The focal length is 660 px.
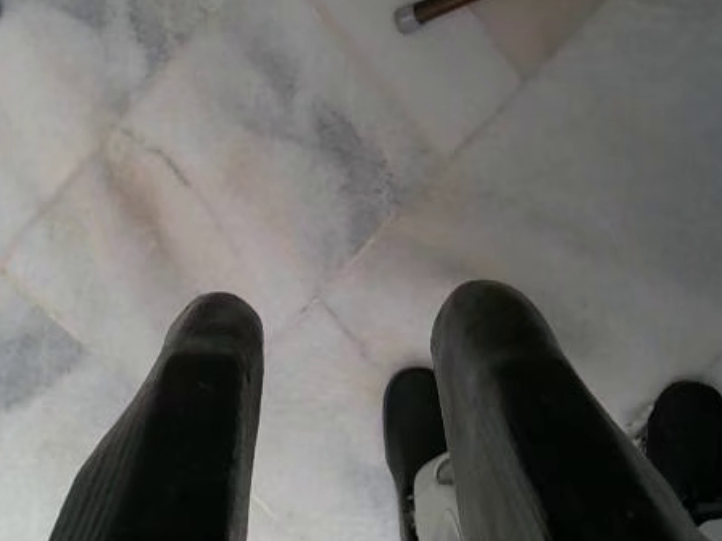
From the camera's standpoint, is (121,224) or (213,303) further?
(121,224)

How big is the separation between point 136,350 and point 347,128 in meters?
0.304

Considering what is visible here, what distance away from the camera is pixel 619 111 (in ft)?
2.142

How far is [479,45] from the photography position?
65.4 centimetres

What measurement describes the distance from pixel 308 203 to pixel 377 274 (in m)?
0.097

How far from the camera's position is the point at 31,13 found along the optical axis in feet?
2.131

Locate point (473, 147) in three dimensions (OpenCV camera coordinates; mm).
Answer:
(107, -119, 650)

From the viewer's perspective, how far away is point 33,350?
63.5 centimetres

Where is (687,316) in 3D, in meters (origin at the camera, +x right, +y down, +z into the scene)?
(0.307, 0.044, 0.647)

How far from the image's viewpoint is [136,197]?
0.644 meters

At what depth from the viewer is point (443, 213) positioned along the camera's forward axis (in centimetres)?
64.7

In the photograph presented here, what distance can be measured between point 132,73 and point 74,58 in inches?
2.48

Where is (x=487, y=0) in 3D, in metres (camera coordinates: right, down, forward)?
(0.121, -0.262, 0.653)

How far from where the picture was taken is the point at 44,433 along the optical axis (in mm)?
631

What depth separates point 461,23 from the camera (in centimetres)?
65.4

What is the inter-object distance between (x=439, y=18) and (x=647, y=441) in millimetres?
451

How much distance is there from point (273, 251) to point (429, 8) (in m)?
0.271

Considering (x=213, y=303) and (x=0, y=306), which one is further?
(x=0, y=306)

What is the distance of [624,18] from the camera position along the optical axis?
2.150 feet

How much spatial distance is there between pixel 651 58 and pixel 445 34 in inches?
7.77

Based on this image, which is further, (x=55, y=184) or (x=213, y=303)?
(x=55, y=184)
